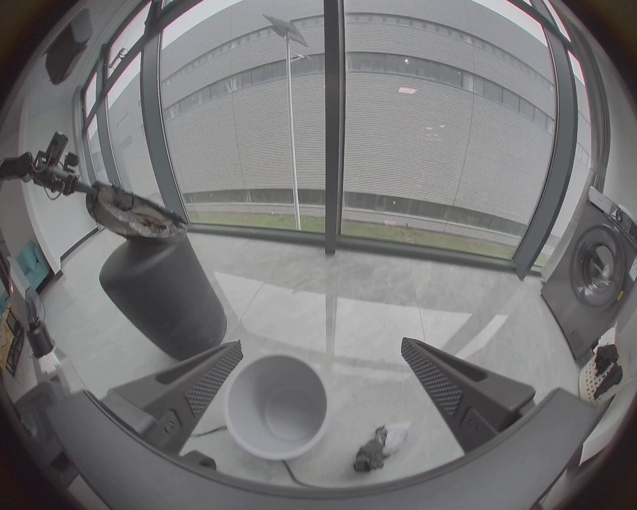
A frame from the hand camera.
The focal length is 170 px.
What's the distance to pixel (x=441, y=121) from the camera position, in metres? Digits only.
0.259

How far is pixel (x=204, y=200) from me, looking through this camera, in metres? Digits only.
0.547

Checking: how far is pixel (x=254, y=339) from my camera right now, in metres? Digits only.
0.264

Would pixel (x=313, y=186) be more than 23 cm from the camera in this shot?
Yes.

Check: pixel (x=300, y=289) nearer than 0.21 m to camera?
No.

